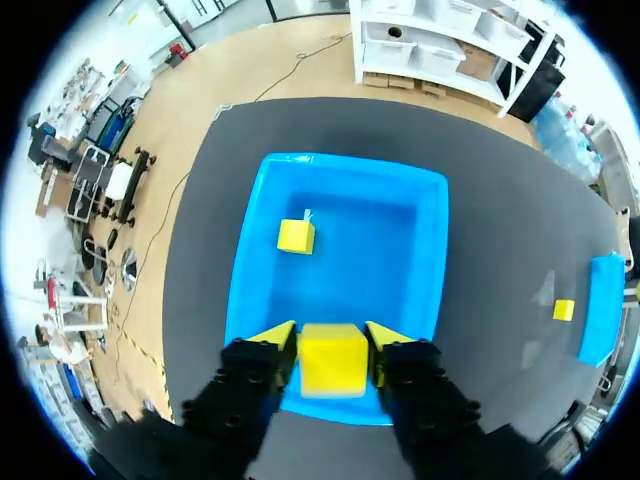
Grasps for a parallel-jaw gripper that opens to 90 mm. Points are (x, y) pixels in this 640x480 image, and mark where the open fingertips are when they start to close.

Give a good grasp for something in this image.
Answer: [[301, 266], [312, 215]]

